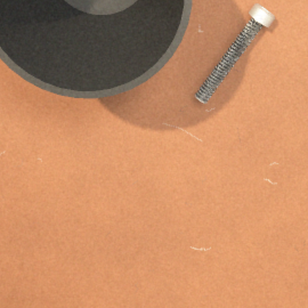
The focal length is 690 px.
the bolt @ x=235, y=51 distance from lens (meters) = 0.338
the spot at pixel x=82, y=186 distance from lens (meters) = 0.379
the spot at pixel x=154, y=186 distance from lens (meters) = 0.378
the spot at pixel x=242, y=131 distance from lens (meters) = 0.365
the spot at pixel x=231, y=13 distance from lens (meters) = 0.339
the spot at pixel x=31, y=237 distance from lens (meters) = 0.392
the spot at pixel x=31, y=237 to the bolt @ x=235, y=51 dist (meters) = 0.156
